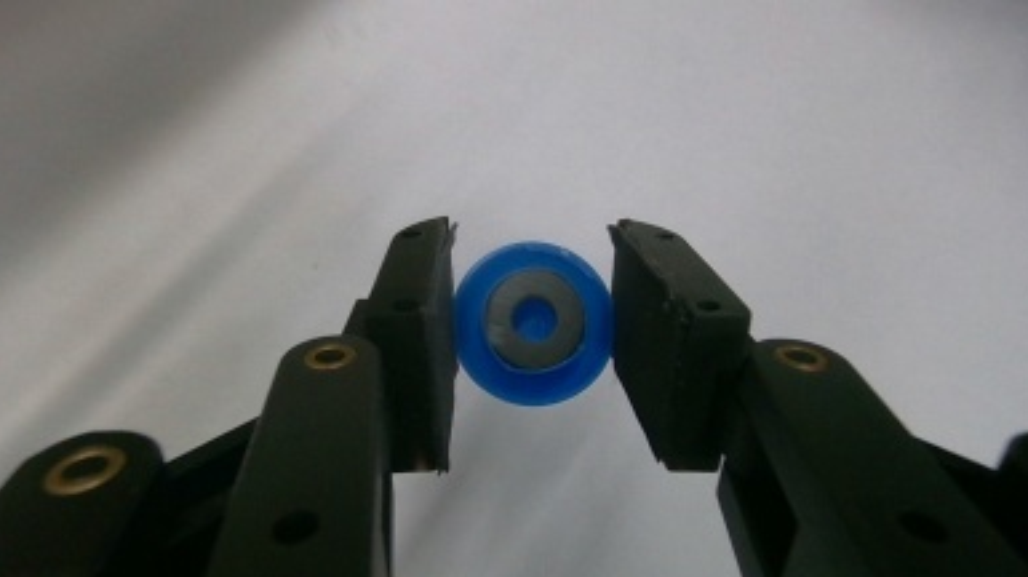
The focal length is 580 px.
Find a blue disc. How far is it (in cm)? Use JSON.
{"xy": [530, 380], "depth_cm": 11.1}
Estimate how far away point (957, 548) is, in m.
0.051
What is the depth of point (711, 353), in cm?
8.2
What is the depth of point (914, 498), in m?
0.056
